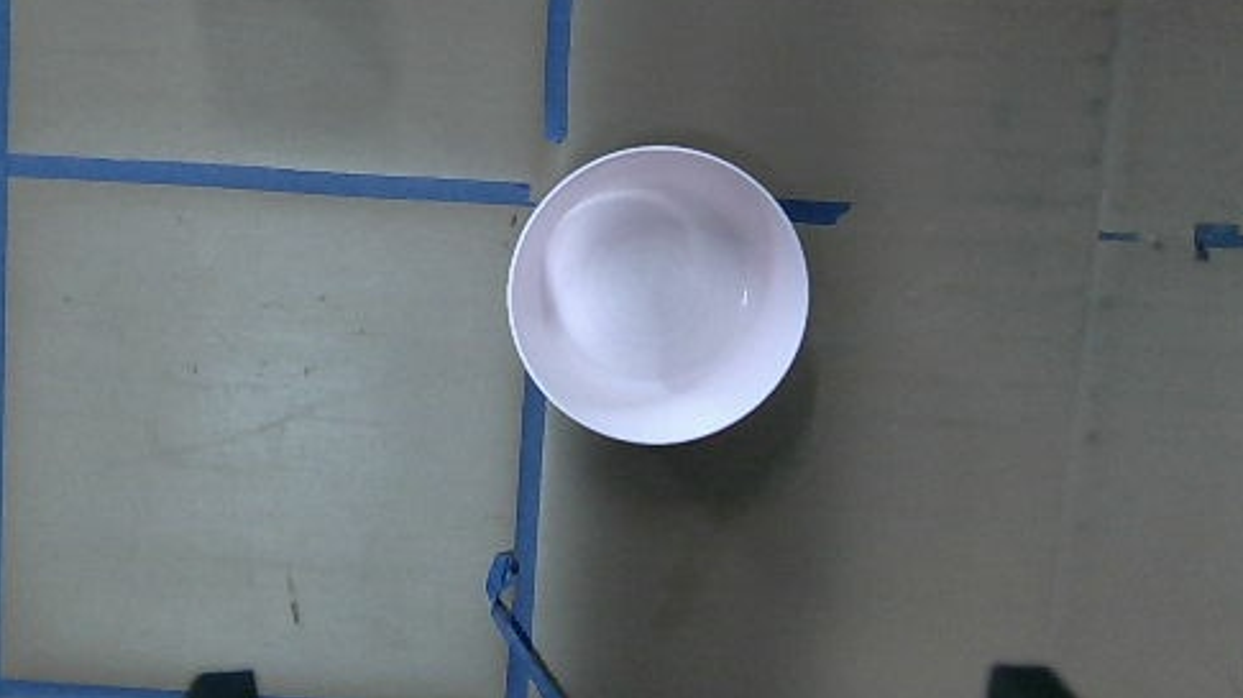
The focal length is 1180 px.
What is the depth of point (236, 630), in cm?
53.3
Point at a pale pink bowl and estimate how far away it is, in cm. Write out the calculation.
Location: (661, 292)
Opposite edges: (507, 296), (809, 296)
Apparent span = 809 - 507 = 302 px
Real span ≈ 12.0 cm
Distance from the camera = focal length * real span / apparent span = 1180 * 12.0 / 302 = 46.9 cm
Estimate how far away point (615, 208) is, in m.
0.505
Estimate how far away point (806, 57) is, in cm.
50.3
